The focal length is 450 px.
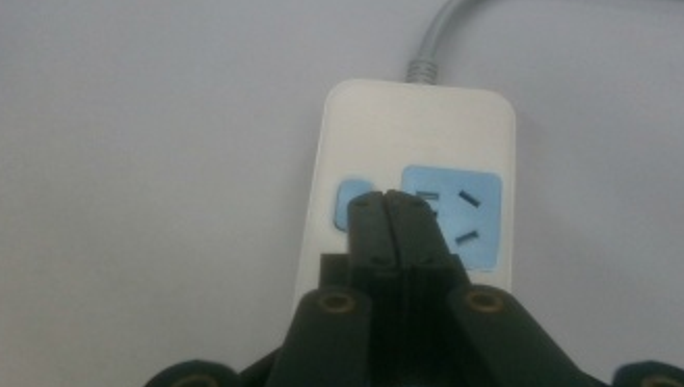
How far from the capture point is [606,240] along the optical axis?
179mm

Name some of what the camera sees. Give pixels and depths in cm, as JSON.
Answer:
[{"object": "power strip", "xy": [425, 146], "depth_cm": 16.4}]

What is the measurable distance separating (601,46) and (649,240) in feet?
0.291

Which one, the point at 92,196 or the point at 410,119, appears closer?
the point at 410,119

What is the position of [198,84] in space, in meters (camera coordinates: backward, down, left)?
(-0.209, -0.050, 0.066)

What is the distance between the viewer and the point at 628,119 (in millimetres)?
193

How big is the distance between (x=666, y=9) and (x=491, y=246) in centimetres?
15.3

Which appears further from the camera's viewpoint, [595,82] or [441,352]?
[595,82]

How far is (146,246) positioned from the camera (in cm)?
18.8

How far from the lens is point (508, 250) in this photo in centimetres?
15.1

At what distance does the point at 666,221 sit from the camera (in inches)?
7.06

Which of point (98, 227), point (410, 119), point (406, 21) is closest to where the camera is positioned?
point (410, 119)

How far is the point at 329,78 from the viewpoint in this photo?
0.206m

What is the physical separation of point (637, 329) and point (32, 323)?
23.7 centimetres

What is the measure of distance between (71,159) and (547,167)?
207 mm

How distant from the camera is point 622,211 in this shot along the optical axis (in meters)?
0.182

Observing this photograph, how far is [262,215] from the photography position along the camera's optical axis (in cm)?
18.9

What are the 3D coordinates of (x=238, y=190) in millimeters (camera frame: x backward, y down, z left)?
(-193, -1, 44)
